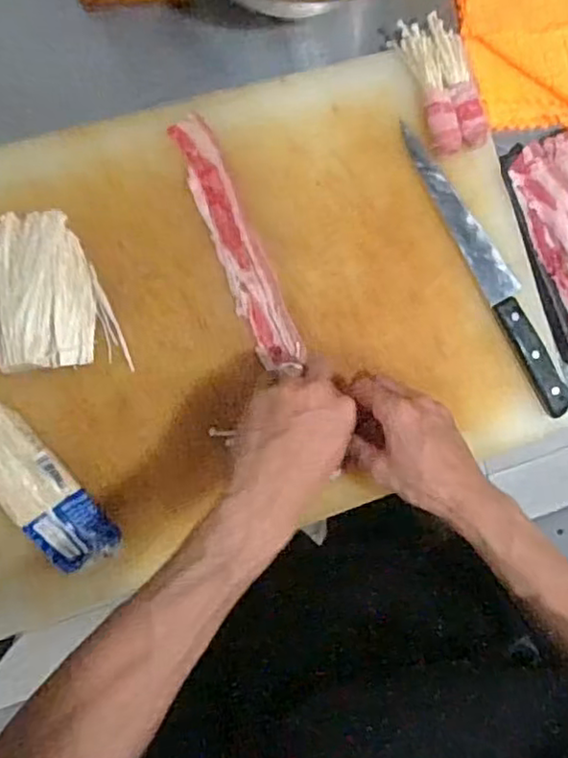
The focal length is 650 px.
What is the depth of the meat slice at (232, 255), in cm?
57.8
